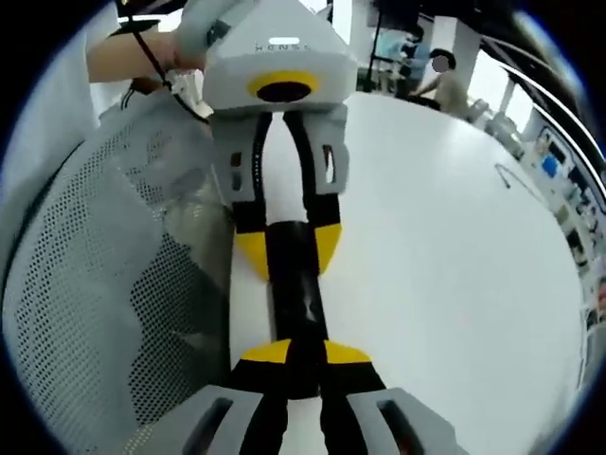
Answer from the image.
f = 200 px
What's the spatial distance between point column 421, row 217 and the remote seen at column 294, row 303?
Measured in 3D, the distance from point column 421, row 217 to the remote seen at column 294, row 303 is 0.186 meters.

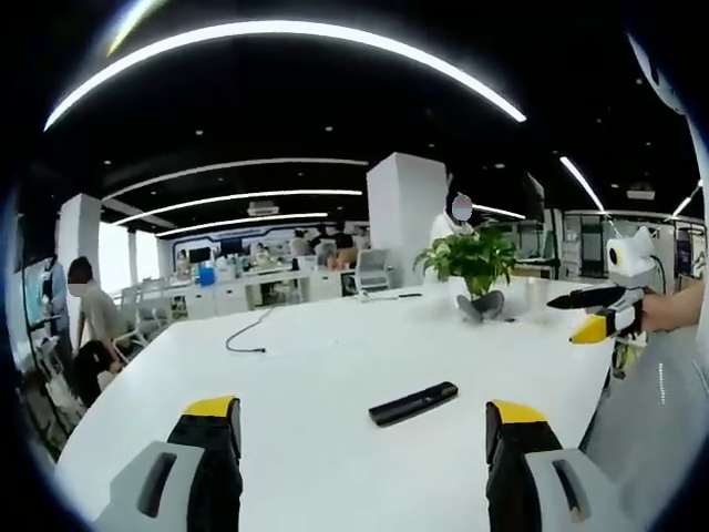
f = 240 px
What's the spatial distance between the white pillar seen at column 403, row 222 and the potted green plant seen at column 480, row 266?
Measured in 3D, the distance from the white pillar seen at column 403, row 222 to the potted green plant seen at column 480, row 266 is 2.565 meters.

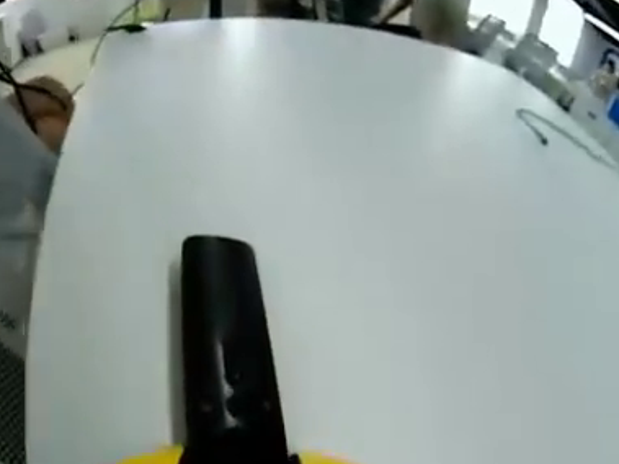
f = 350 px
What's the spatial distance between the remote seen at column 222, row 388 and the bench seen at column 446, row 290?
Measured in 3D, the distance from the remote seen at column 222, row 388 to the bench seen at column 446, row 290 is 0.145 meters.

